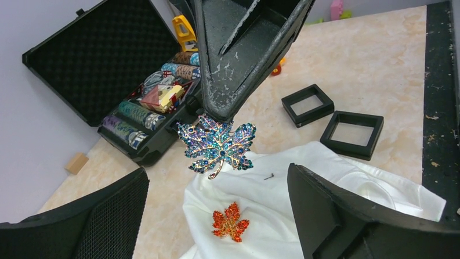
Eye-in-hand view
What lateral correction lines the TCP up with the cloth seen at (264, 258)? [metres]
right 0.050

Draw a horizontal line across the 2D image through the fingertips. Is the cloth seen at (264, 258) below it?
Yes.

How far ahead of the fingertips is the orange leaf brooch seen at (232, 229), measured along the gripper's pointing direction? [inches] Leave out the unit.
1.3

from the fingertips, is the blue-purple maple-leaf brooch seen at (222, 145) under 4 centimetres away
Yes.

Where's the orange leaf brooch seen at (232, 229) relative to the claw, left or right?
right

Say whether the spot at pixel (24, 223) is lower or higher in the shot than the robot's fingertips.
Lower.

